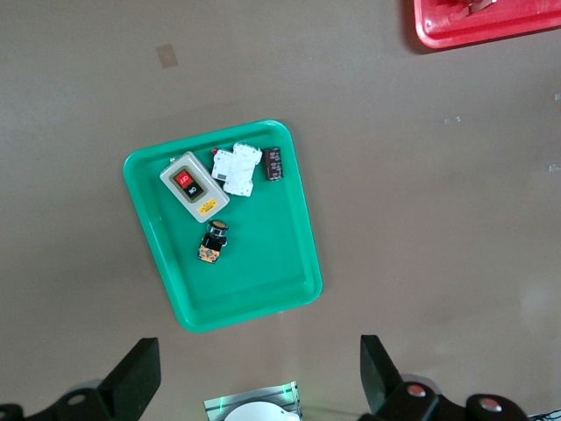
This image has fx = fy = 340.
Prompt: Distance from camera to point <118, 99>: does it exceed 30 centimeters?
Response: yes

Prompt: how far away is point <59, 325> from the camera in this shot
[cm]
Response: 60.0 centimeters

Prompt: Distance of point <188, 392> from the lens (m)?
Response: 0.678 meters

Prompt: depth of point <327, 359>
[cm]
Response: 70.1 centimeters

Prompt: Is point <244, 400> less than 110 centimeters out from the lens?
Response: yes

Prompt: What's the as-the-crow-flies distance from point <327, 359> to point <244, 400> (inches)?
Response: 7.6 inches

